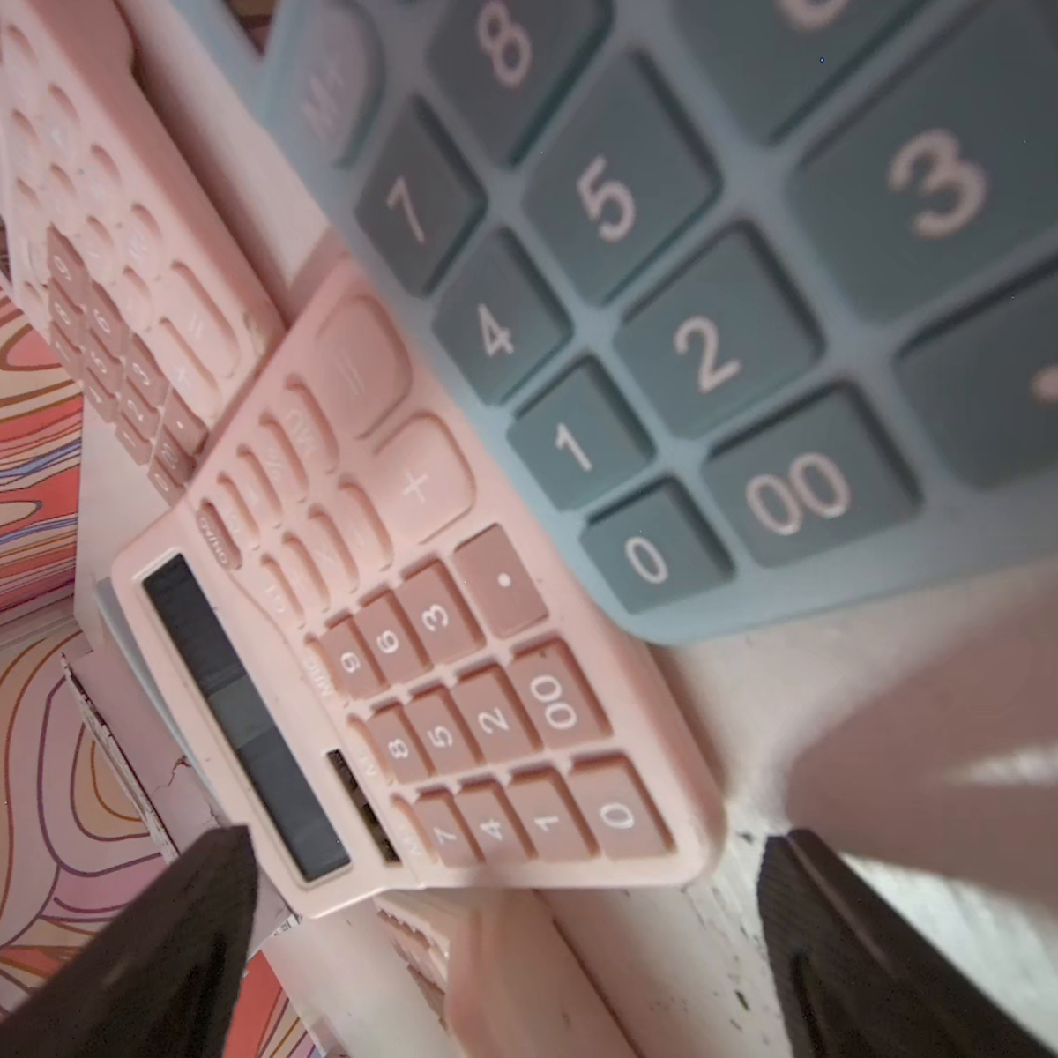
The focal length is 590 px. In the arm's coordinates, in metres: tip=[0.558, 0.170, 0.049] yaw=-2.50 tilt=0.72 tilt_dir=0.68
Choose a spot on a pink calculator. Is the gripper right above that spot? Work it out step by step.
Pink calculator: at (415, 659)
Spot straight below the gripper: (592, 788)
Error right in the picture ≈ -0.042 m
Error up in the picture ≈ 0.008 m
Picture right, in the arm's axes = (cos(yaw), sin(yaw)) = (cos(-2.50), sin(-2.50)) = (-0.801, -0.598)
Picture up, in the arm's axes = (-sin(yaw), cos(yaw)) = (0.598, -0.801)
Move = error right × picture right + error up × picture up = -0.042 × (-0.801, -0.598) + 0.008 × (0.598, -0.801) = (0.038, 0.019) m
Target = tip + move = (0.558, 0.170) + (0.038, 0.019) = (0.596, 0.189) m
Length of the move = √(0.038² + 0.019²) = 0.042 m
Lined up (within 0.02 m)? 0.042 ≥ 0.02, so no
